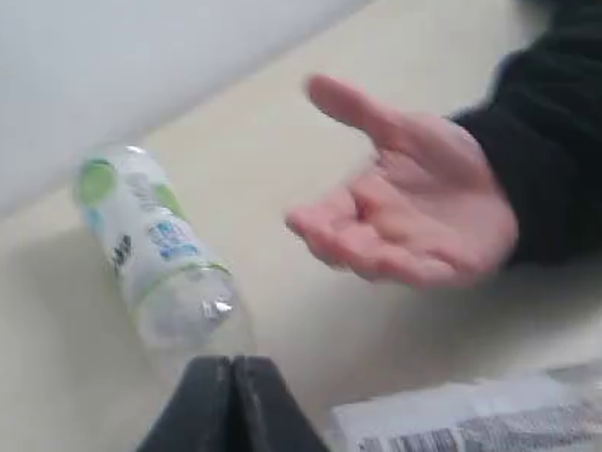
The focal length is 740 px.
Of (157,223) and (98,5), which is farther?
(98,5)

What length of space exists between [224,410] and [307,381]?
1.181 feet

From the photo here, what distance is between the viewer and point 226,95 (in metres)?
0.673

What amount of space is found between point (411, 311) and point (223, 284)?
0.139 metres

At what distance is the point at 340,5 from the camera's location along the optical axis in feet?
2.487

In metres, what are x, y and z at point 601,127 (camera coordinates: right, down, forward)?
(0.185, -0.062, 0.484)

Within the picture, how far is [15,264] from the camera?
0.503 meters

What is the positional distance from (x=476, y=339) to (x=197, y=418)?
41.3 cm

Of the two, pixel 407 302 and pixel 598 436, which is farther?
pixel 407 302

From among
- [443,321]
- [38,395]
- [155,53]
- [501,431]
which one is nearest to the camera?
[501,431]

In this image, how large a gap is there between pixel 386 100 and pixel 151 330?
0.363 metres

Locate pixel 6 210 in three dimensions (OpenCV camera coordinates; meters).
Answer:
(-0.224, -0.012, 0.547)

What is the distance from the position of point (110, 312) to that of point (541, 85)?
0.321 metres

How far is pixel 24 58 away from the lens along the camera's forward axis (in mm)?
489

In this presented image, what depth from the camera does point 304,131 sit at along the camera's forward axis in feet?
2.096

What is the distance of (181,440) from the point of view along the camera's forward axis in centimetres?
8.8

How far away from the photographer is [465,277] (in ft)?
1.284

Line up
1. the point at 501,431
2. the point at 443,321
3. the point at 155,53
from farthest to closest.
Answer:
the point at 155,53
the point at 443,321
the point at 501,431

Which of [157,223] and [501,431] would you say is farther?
[157,223]

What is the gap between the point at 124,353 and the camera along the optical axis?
0.454 meters

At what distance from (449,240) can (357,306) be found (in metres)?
0.119

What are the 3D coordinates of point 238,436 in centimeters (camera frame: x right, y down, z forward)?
(-0.8, 2.7, 9.7)

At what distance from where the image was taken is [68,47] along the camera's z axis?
0.513 meters
